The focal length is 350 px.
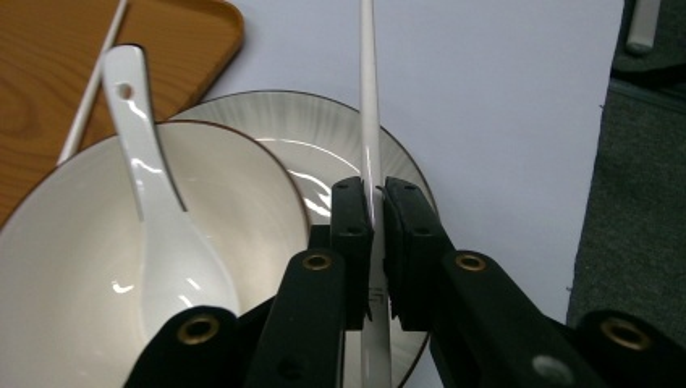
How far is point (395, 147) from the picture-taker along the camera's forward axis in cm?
18.0

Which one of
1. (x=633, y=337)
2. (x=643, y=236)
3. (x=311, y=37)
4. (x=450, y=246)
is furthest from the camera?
(x=643, y=236)

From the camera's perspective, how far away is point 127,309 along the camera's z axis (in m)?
0.148

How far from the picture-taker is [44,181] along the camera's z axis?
0.429ft

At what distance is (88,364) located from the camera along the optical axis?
0.433 ft

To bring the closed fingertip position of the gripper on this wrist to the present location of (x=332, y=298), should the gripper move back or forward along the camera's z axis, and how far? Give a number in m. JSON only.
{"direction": "back", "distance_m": 0.051}

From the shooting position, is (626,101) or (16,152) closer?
(16,152)

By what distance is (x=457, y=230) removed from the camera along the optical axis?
19.1cm

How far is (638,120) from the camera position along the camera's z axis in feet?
3.305

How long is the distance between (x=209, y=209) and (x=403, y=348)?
0.344 ft

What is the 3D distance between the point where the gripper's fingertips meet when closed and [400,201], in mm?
24

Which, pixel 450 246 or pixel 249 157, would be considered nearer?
pixel 450 246

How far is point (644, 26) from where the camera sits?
3.619 ft

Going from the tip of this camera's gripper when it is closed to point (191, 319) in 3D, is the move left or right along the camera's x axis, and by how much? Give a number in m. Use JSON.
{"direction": "left", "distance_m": 0.035}

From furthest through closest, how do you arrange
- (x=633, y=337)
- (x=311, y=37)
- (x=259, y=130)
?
(x=311, y=37)
(x=259, y=130)
(x=633, y=337)

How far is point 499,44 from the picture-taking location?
249 millimetres

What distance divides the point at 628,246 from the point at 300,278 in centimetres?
106.4

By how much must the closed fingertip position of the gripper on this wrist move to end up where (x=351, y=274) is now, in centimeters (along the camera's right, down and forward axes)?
(-0.7, 1.0, -3.3)

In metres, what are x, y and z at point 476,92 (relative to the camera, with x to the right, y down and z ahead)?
(0.089, -0.068, 0.232)

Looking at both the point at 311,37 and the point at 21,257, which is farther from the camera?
the point at 311,37

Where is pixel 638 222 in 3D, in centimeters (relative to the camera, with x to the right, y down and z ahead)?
(74.8, 6.9, 87.7)

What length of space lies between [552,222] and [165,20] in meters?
0.304

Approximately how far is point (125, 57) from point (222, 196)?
67 mm

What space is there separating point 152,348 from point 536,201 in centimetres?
20.0

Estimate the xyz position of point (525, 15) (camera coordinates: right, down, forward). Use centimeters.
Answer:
(13.8, -13.5, 26.1)

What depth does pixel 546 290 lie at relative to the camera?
0.579ft

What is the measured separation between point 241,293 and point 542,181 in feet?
0.576
